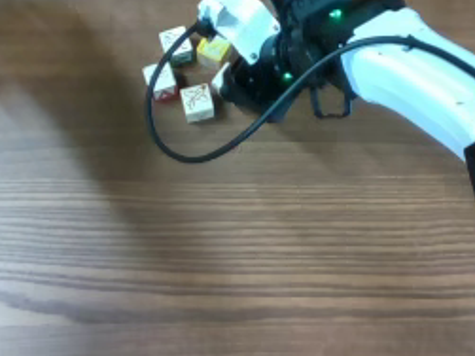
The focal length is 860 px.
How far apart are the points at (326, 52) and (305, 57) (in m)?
0.017
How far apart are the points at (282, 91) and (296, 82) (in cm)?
3.3
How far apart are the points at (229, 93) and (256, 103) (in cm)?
8.5
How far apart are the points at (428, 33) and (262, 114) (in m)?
0.248
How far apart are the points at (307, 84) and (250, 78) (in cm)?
5.8
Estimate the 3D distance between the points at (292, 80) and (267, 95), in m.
0.040
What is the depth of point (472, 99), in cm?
53.0
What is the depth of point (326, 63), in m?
0.673
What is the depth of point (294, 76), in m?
0.785
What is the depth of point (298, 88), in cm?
80.7
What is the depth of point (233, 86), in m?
0.814
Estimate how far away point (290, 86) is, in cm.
80.5
